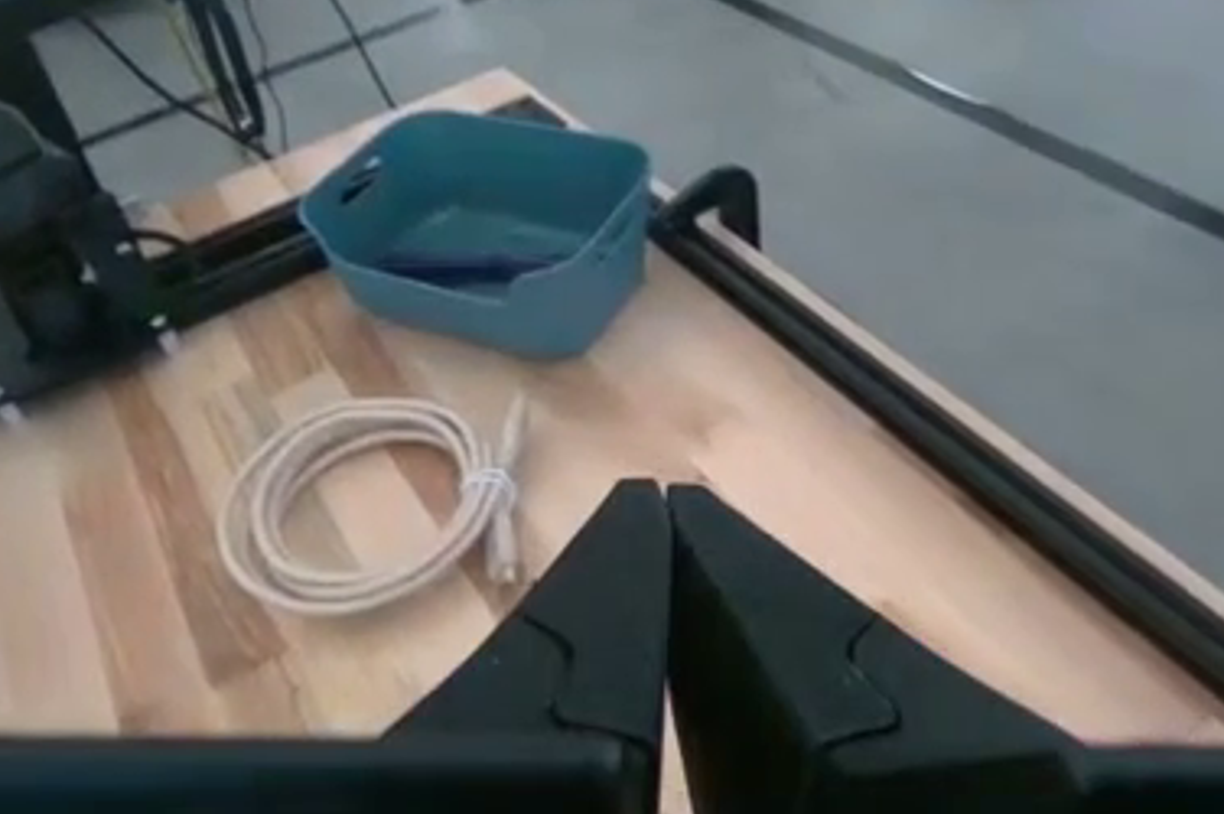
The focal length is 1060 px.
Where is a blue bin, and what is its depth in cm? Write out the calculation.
Pixel: (483, 242)
Edges: (304, 197), (643, 261)
Size in the image = sqrt((643 - 304)^2 + (261 - 197)^2) = 345 px
Actual size: about 22.1 cm
Depth = focal length * actual size / size in the image = 1060 * 22.1 / 345 = 67.9 cm
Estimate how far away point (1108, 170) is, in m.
2.191
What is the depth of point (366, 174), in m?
0.711
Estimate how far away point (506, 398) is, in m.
0.623
